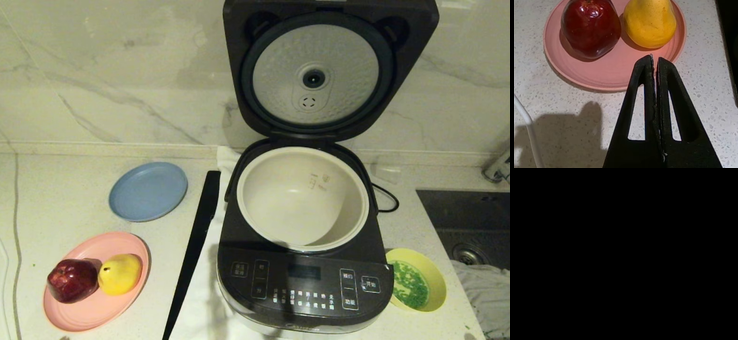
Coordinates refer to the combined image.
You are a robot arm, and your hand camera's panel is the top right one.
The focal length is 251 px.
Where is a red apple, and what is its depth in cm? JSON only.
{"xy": [590, 22], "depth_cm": 28.2}
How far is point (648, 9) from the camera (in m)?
0.310
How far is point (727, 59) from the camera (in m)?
0.333
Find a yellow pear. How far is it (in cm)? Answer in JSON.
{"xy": [650, 17], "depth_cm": 31.4}
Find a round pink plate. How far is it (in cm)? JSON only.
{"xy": [611, 70], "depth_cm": 33.4}
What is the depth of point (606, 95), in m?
0.319
